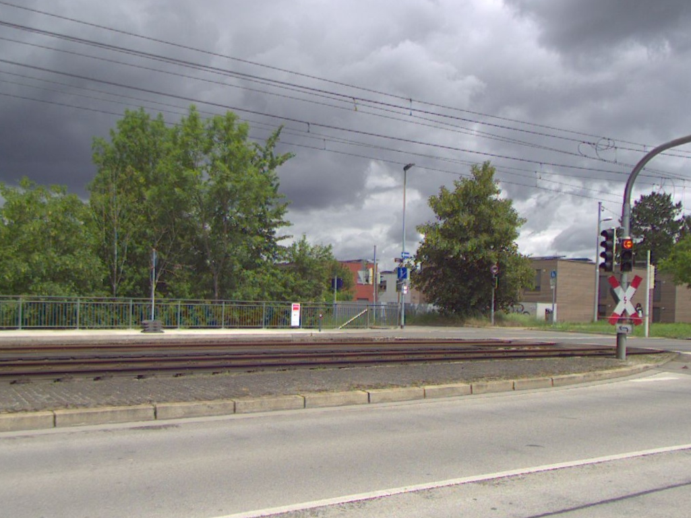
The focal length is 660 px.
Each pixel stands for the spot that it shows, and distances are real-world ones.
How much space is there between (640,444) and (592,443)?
0.55 metres

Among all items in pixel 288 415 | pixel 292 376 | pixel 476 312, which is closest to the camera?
pixel 288 415

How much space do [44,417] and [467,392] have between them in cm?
668

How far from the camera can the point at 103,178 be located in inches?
1388

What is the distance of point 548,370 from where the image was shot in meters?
13.4

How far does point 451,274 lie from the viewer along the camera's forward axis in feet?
135

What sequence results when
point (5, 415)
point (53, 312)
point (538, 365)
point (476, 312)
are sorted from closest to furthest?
point (5, 415) → point (538, 365) → point (53, 312) → point (476, 312)

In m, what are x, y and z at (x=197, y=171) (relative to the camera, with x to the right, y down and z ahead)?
(-6.91, -3.92, 30.63)

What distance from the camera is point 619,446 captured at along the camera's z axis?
718cm

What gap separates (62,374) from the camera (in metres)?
10.4

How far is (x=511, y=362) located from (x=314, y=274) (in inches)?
836

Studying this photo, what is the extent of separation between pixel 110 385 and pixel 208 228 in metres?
25.4

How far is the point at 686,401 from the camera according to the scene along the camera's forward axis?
11005 millimetres

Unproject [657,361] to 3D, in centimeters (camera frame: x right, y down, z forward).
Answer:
(770, 247, 1729)

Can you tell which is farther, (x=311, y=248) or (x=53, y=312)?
(x=311, y=248)

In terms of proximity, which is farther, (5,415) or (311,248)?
(311,248)

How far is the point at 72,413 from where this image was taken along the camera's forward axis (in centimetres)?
755

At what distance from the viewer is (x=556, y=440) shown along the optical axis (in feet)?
24.7

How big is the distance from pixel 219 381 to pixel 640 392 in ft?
23.4

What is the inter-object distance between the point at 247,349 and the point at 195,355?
1.90 metres

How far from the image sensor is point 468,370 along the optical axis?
12.5 meters

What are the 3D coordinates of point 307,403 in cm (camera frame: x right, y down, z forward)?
(-56, 200, 950)

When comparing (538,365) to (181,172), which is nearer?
(538,365)
